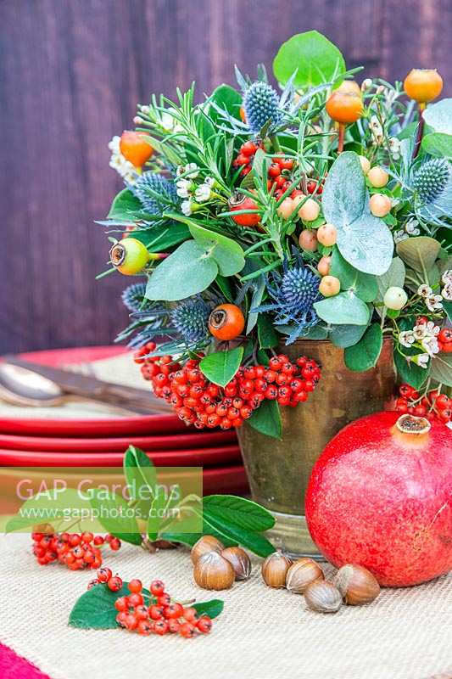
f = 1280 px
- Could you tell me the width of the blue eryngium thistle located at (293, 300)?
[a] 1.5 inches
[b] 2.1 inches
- [a]
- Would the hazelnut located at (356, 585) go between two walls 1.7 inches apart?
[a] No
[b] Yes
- [b]
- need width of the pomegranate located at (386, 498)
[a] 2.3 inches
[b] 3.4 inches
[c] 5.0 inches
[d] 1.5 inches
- [b]
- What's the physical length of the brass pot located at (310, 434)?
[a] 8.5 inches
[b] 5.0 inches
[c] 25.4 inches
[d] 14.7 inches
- [b]
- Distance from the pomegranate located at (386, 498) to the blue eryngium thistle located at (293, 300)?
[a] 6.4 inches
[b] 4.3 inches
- [b]
